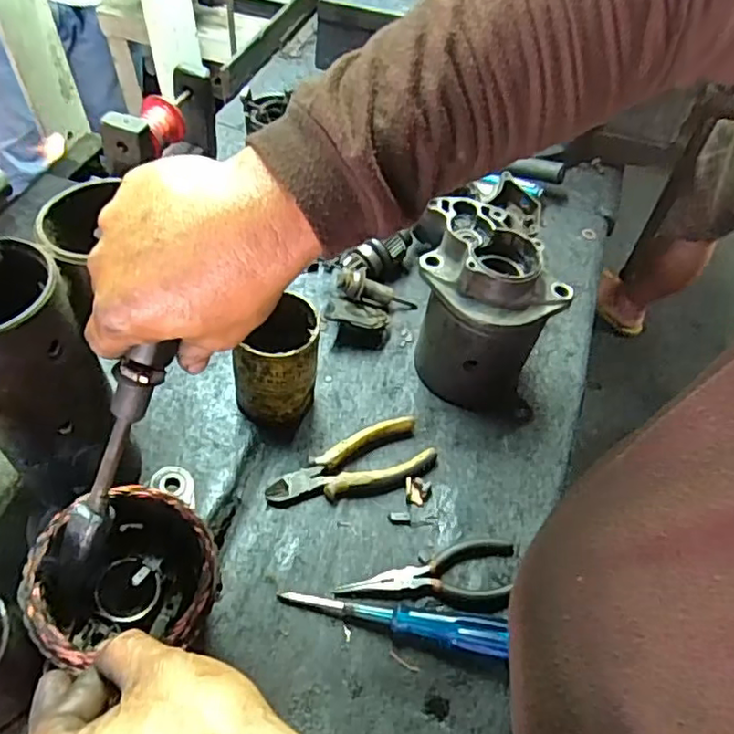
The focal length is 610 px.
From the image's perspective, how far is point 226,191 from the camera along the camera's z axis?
0.28m

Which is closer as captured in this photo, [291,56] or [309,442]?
[309,442]

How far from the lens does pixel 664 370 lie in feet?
5.75

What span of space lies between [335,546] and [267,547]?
0.190 ft

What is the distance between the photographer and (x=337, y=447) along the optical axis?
0.56 m

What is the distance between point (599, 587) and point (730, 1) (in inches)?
10.28

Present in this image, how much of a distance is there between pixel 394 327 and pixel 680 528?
44.9cm

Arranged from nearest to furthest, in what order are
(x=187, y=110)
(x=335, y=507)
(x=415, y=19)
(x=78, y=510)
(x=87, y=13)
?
(x=415, y=19)
(x=78, y=510)
(x=335, y=507)
(x=187, y=110)
(x=87, y=13)

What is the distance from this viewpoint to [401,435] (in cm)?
59.5

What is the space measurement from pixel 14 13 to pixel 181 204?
1.01 m

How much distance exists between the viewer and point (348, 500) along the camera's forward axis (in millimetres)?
553

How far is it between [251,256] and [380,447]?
347 mm

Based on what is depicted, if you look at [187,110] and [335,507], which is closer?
[335,507]

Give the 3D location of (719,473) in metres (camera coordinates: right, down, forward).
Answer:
(0.140, 0.042, 0.241)

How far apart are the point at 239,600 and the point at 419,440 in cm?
22.0

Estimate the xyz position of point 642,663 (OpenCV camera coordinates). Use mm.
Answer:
(110, 119, 243)

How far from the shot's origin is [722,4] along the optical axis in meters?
0.26

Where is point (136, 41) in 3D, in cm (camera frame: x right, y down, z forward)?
(-47.8, -67.5, 126.0)

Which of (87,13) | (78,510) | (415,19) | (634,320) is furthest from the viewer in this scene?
(634,320)

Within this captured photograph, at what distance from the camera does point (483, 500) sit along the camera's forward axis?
564mm

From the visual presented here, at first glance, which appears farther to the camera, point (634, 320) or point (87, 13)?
point (634, 320)

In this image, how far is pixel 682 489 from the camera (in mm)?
255

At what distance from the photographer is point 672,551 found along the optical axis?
0.815 ft
